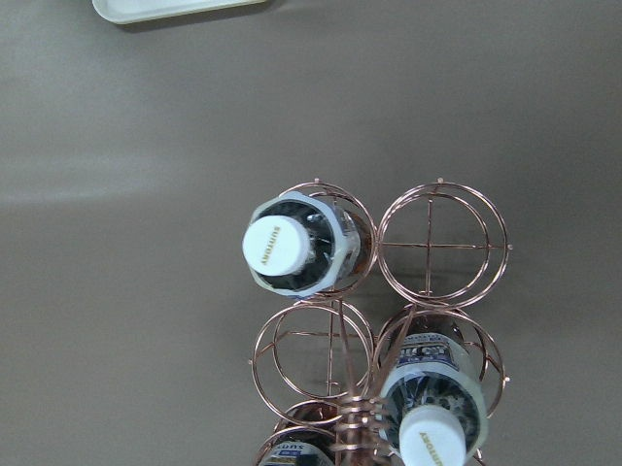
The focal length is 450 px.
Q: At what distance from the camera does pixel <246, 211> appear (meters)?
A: 0.489 m.
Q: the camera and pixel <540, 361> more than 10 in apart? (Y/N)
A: Y.
